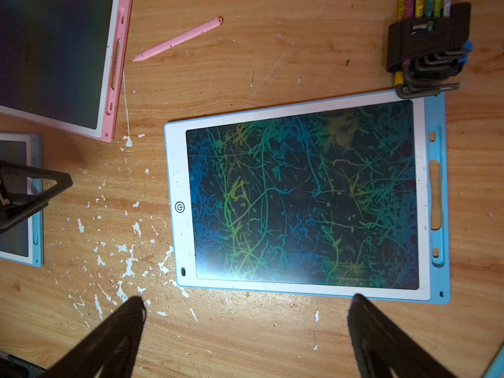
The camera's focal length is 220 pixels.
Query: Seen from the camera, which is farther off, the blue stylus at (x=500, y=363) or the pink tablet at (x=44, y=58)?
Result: The pink tablet is further.
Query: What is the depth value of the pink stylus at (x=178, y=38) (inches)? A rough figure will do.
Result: Its depth is about 10in.
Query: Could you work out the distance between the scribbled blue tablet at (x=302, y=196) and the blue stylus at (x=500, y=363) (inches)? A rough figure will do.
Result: That's roughly 9in.
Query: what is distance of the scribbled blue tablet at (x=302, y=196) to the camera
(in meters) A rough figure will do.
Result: That's 0.23m.
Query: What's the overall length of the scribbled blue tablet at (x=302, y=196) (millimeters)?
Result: Probably 284mm.
